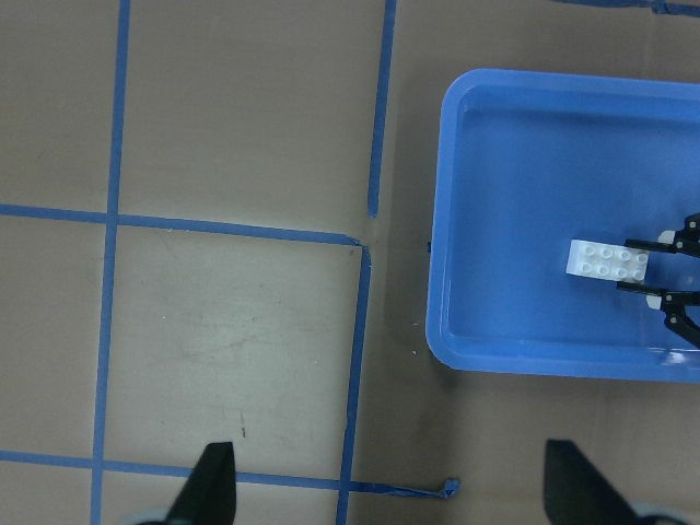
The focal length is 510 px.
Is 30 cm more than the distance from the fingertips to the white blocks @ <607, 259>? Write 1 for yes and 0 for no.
0
